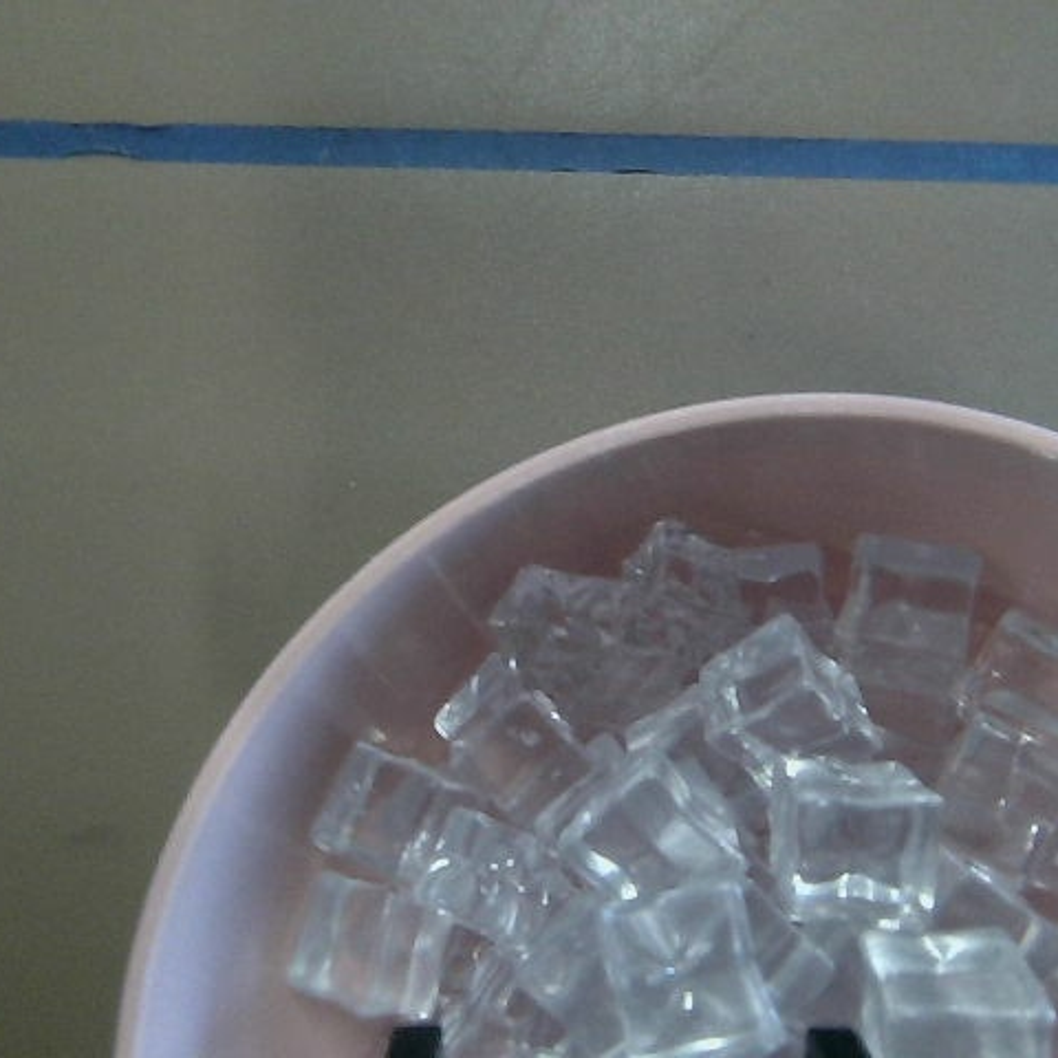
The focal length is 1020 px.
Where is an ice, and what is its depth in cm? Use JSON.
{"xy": [942, 992], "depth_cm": 15.9}
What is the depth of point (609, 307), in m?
0.254
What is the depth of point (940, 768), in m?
0.189
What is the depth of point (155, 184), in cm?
25.9
